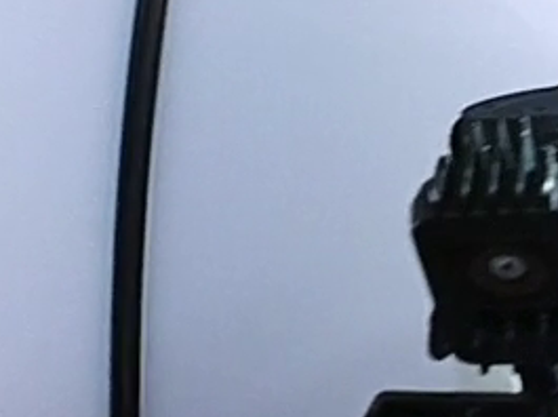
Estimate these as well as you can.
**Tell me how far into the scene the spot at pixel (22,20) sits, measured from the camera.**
0.700 meters.

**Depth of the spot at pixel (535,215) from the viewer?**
0.130 meters.

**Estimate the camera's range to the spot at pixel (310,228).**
0.812 meters.

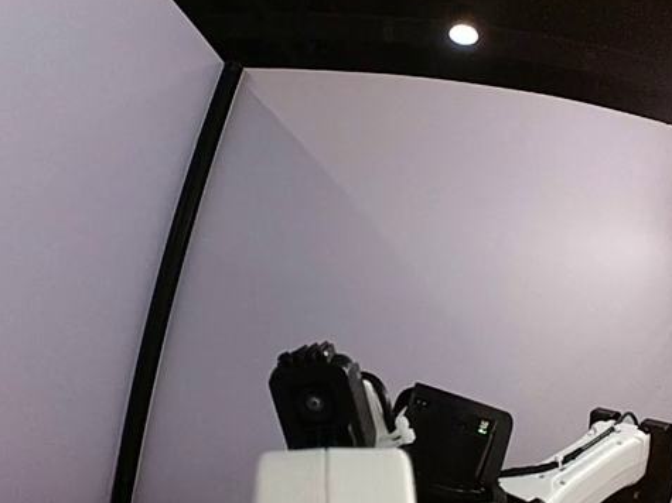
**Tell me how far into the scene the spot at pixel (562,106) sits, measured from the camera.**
0.743 meters.

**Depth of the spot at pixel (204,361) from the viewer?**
0.833 meters.

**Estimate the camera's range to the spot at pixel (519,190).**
0.739 meters.

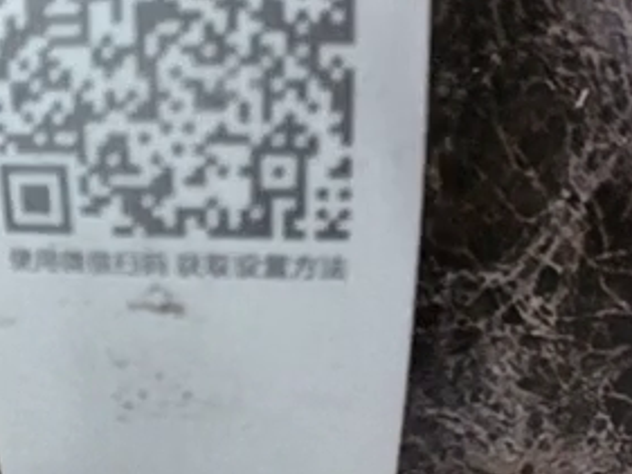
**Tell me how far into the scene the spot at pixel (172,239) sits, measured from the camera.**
0.063 meters.

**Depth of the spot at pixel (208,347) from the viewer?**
0.067 meters.

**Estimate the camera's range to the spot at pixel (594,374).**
0.100 meters.

